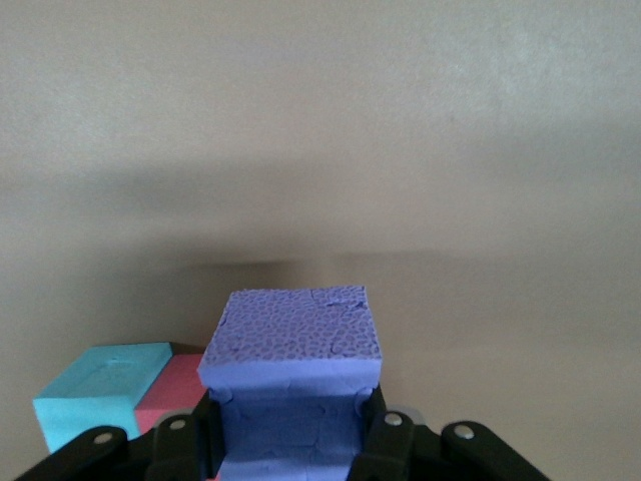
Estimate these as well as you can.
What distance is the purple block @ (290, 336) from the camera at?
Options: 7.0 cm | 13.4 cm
13.4 cm
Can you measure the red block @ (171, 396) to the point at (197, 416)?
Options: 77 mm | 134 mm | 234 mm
134 mm
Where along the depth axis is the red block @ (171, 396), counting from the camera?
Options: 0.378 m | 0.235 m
0.235 m
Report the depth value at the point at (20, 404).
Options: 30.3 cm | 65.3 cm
30.3 cm
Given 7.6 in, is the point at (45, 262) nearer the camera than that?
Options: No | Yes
No
